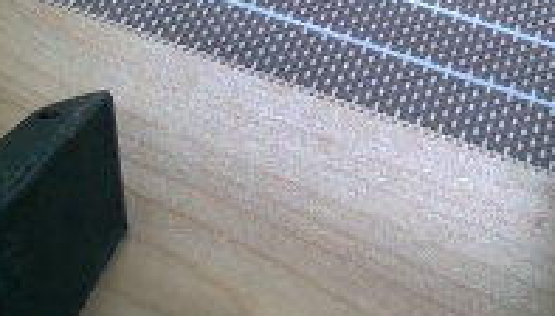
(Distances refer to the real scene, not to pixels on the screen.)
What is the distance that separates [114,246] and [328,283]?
0.034m

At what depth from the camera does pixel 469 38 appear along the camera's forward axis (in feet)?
0.372

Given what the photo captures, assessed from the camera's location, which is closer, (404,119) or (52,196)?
(52,196)

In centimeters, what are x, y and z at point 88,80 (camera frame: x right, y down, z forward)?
(-3.5, -1.5, 11.5)

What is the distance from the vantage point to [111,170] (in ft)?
0.291

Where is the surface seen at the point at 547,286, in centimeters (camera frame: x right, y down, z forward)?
(4.3, 2.0, 9.6)

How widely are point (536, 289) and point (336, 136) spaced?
0.041 m

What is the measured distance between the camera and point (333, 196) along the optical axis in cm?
10.4

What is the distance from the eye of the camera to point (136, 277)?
3.97 inches

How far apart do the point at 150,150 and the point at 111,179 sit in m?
0.021

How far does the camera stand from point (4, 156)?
72 mm

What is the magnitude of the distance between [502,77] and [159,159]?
6.4cm

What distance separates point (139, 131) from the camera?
0.362 feet

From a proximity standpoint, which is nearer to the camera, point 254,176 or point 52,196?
point 52,196

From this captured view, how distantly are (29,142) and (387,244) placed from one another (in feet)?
0.184

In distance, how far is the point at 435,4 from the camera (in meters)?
0.117

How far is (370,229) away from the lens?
0.101 metres

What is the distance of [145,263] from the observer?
10.2 cm

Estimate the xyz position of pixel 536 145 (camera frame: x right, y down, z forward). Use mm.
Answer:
(45, -2, 105)

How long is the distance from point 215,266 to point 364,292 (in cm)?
2.4

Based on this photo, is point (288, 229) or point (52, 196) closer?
point (52, 196)
